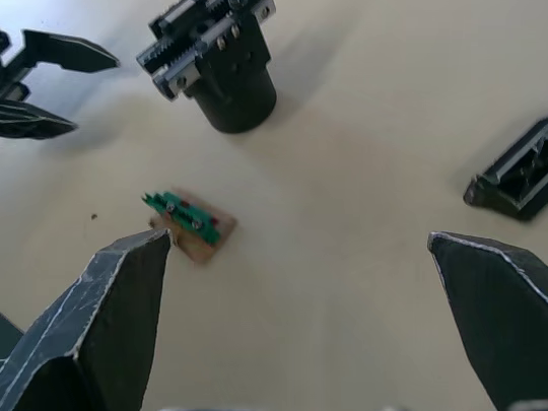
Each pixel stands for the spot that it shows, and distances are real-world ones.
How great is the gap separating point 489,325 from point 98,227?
22.5cm

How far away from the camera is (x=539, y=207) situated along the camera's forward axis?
0.17m

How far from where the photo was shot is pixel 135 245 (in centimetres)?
8.1

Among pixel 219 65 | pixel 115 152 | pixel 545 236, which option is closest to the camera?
pixel 545 236

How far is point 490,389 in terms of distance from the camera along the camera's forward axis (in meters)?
0.08

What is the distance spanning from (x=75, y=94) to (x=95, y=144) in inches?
2.63

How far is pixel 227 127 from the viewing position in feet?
0.80

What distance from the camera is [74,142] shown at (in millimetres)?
292

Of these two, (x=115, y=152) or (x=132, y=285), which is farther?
(x=115, y=152)

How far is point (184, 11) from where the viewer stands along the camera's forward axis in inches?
8.05

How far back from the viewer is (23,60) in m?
0.30

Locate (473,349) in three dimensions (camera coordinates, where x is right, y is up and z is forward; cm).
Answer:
(4.3, -3.1, 8.6)

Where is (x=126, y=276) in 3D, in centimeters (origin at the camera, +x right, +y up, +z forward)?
(-2.7, -1.3, 7.3)

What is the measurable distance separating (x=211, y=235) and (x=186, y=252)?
1.7 centimetres

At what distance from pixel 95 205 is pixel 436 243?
221 mm

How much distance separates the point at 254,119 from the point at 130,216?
9.6 centimetres

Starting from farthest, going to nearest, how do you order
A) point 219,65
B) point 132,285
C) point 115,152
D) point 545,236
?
1. point 115,152
2. point 219,65
3. point 545,236
4. point 132,285

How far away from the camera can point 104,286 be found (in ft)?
0.22

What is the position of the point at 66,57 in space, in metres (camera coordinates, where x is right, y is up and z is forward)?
(-0.161, 0.115, 0.302)

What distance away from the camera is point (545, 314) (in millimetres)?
64

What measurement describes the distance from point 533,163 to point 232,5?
0.552 feet

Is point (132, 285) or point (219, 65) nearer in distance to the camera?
point (132, 285)

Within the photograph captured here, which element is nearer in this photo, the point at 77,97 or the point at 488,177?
the point at 488,177
